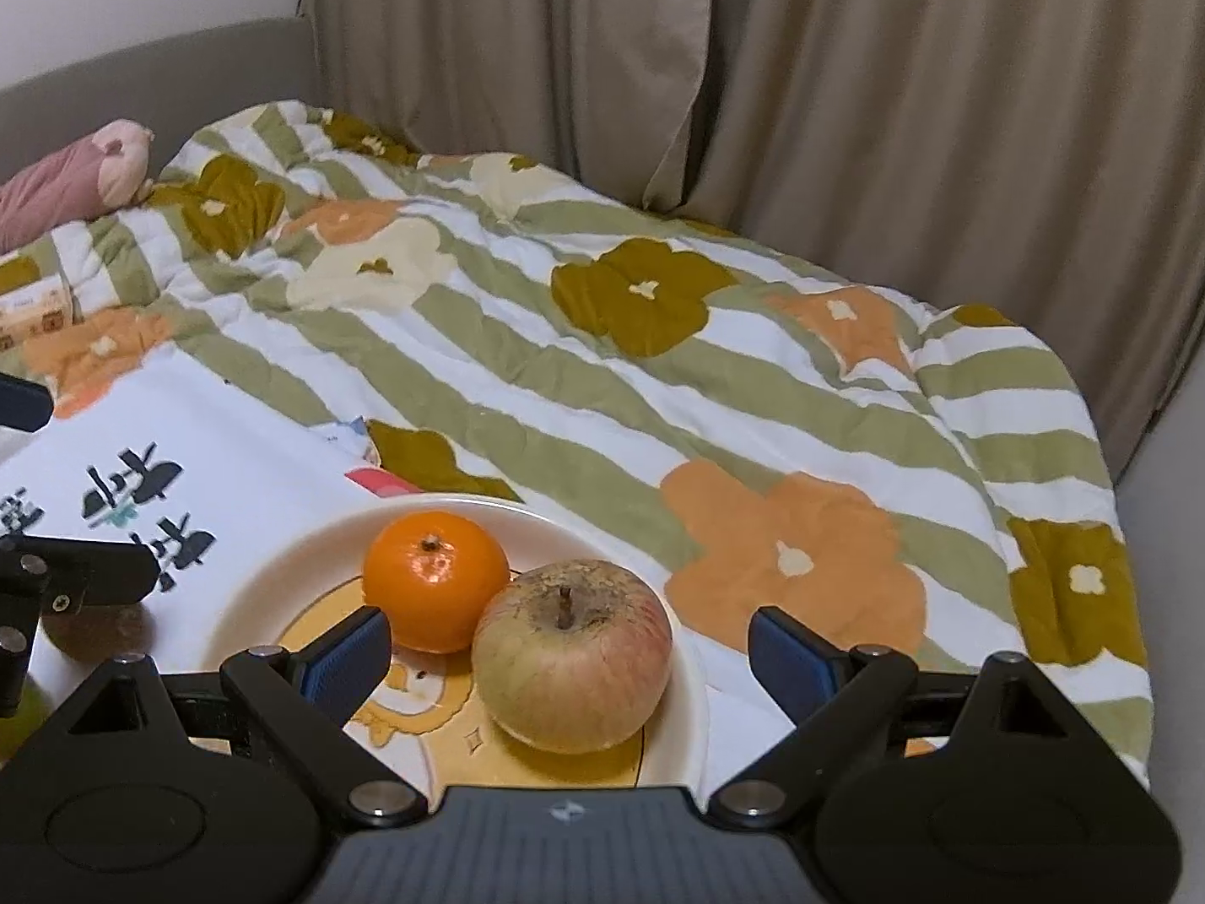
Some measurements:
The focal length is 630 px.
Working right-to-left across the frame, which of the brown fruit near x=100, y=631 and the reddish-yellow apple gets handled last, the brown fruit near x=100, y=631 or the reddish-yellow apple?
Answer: the brown fruit
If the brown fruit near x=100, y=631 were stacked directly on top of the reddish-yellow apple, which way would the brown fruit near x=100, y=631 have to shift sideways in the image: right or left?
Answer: right
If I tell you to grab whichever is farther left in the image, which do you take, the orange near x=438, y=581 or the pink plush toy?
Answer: the pink plush toy
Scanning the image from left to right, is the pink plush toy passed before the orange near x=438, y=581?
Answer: yes
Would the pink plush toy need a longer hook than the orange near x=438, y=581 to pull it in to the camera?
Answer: yes
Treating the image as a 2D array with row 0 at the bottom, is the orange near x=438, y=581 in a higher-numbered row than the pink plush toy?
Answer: no
